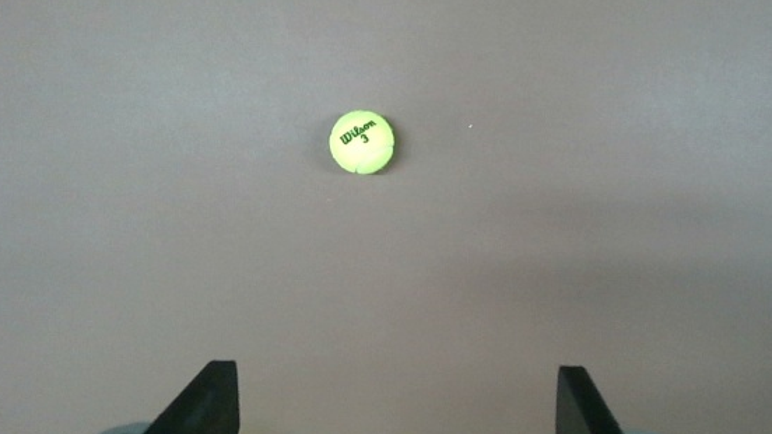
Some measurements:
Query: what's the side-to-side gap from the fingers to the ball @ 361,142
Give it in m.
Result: left: 0.063 m
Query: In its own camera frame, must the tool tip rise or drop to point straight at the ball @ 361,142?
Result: up
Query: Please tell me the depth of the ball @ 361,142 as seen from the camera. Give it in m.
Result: ~0.560 m
